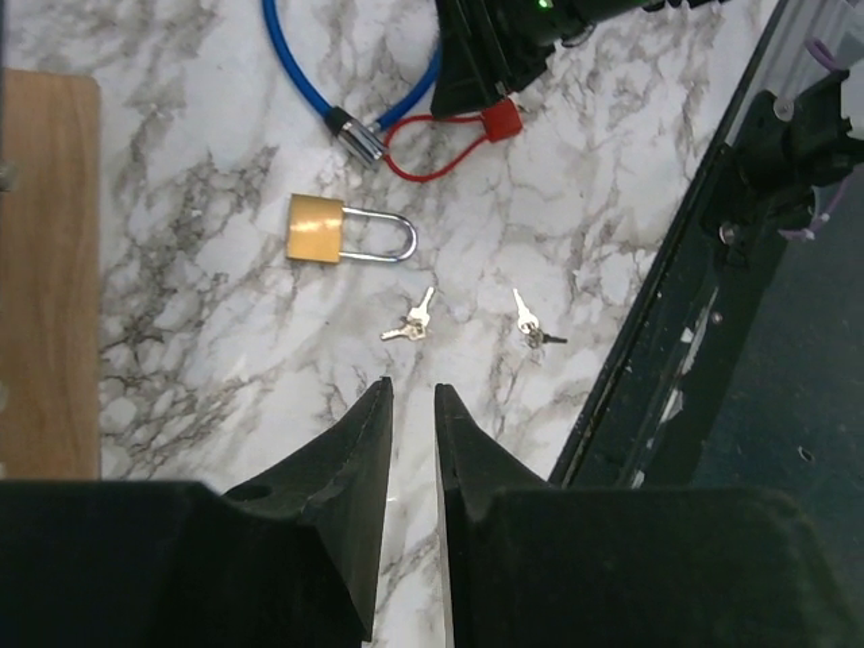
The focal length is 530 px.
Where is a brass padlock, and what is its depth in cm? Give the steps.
Pixel: (316, 219)
Edges: (289, 226), (417, 239)
Apparent size = sqrt((417 - 289)^2 + (239 - 226)^2) = 129 px
True size ≈ 11.5 cm
Distance = focal length * true size / apparent size = 530 * 11.5 / 129 = 47.2 cm
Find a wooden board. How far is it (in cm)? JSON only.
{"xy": [49, 216], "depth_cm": 40.3}
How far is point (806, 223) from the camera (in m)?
0.624
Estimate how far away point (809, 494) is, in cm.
60.3
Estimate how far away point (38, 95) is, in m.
0.406
